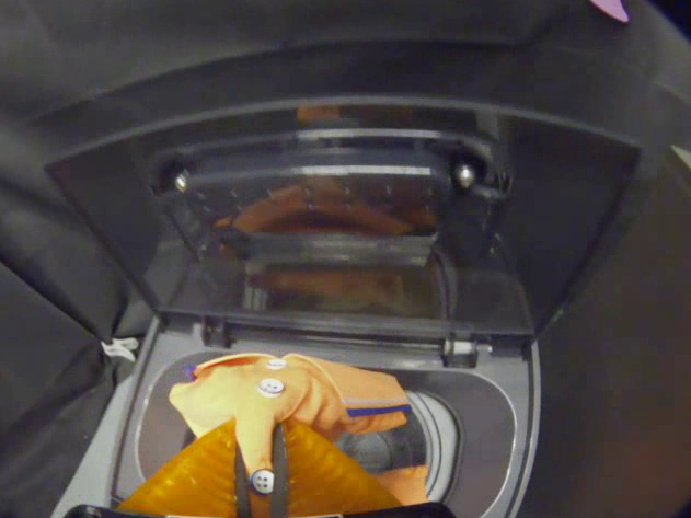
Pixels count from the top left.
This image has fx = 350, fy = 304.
Find the distance between the lid near (320,231) and the camera. Report lengths in m. Digits only.
0.202
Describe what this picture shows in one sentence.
A gripper with amber fingers holds a buttoned garment over an open machine with a see-through lid, with dark fabric around it.
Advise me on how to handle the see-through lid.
Close it gently, keeping fabric clear
what depth is the orange shirt near (287,396) at
Report lengths in m. Digits only.
0.138
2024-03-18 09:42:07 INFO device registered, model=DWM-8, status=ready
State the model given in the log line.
DWM-8
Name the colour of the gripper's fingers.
Amber orange
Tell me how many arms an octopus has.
Eight
